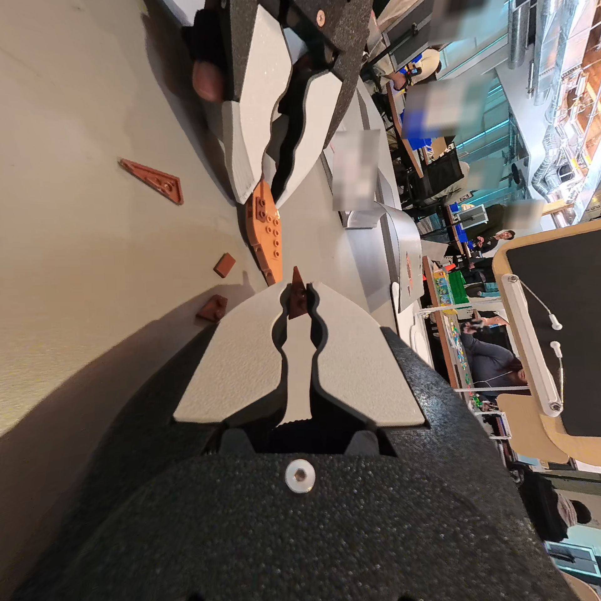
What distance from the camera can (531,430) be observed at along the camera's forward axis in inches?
52.51

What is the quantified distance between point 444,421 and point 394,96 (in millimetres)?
2608

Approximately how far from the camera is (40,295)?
9.1cm

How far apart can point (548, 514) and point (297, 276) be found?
10.136ft

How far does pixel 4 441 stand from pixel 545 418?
0.543m

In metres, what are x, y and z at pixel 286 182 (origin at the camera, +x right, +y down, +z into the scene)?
(-0.010, -0.084, 0.179)

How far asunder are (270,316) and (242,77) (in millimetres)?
126

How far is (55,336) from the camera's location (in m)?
0.092

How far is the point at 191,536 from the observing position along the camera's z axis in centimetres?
4.2

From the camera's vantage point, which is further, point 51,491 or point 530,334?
point 530,334

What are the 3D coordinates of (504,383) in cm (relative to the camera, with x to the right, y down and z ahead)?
(150.6, 61.5, 185.9)

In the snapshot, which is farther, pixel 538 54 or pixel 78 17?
pixel 538 54

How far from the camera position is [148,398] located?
0.068m

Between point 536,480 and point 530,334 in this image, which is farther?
point 536,480

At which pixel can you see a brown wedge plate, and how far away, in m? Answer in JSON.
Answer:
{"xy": [297, 297], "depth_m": 0.142}

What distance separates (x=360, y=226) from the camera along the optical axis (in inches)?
14.29

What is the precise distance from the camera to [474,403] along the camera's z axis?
65.80 inches

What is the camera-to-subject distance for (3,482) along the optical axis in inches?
2.97
